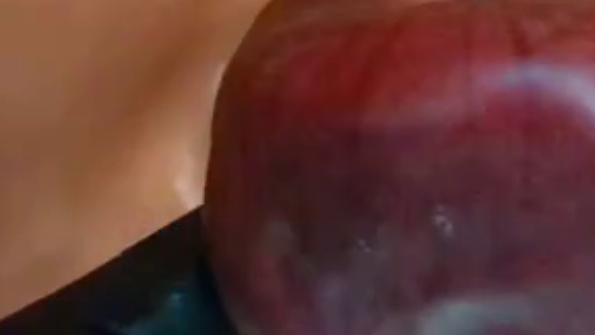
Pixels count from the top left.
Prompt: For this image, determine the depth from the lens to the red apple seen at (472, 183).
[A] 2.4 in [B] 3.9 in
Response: [A]

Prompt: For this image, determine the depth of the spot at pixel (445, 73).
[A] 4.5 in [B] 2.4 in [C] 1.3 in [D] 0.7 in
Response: [B]

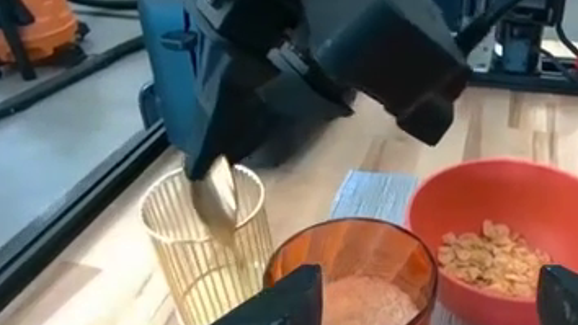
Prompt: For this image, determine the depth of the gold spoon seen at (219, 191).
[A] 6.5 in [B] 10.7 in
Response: [B]

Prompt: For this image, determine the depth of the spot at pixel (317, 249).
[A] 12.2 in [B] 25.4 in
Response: [A]

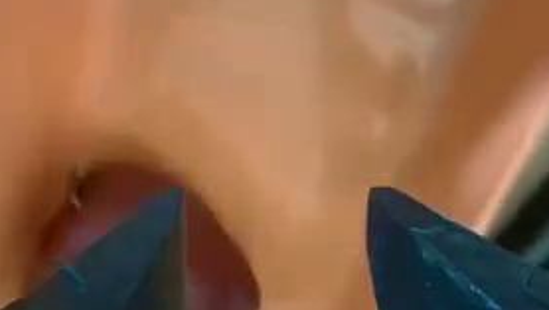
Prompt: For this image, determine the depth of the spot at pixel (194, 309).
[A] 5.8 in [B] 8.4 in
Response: [B]

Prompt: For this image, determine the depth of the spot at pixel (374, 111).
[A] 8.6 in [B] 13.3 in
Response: [A]

